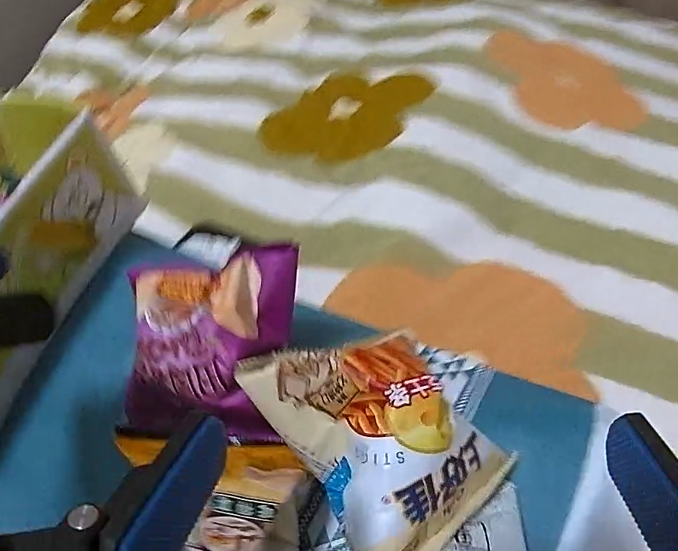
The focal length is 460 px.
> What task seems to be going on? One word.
Grasping
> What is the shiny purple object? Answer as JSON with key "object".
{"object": "snack packet"}
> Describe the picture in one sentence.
A gripper with blue-padded fingers is over a few colorful snack packets on a blue surface, next to a green printed box and a striped, flowered fabric.
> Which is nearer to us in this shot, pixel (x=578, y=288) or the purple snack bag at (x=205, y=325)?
the purple snack bag at (x=205, y=325)
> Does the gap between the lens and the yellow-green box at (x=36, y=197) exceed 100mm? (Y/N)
Y
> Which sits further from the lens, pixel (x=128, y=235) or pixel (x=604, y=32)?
pixel (x=604, y=32)
